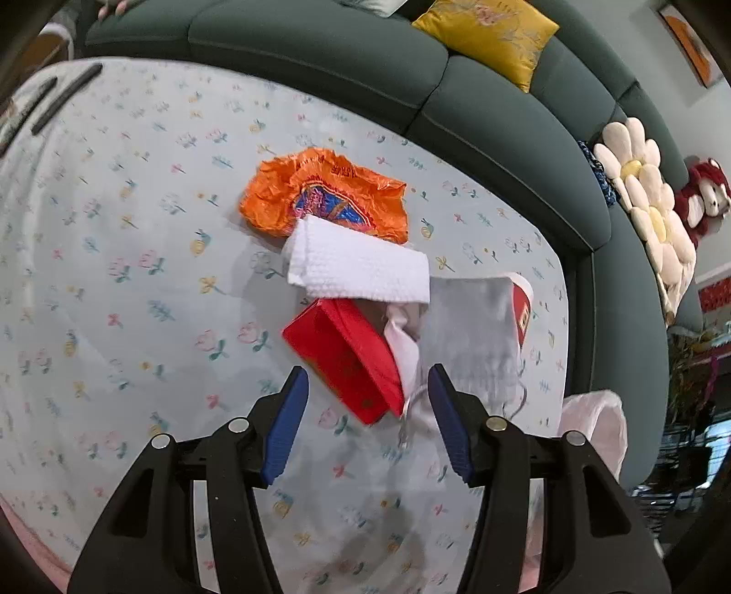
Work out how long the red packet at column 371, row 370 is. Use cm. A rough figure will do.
9 cm
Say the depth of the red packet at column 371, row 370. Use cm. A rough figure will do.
16 cm
